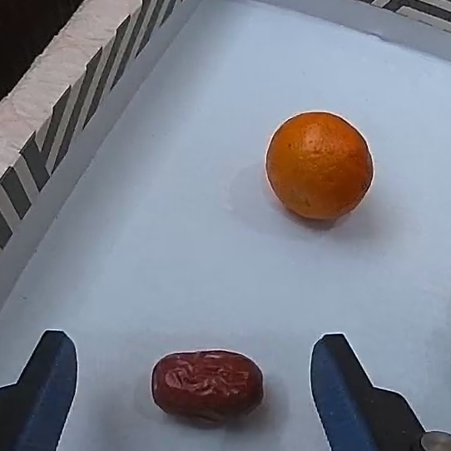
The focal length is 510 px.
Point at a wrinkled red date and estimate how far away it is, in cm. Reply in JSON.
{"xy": [214, 387], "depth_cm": 12.2}
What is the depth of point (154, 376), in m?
0.125
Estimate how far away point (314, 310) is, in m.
0.149
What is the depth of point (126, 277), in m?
0.154
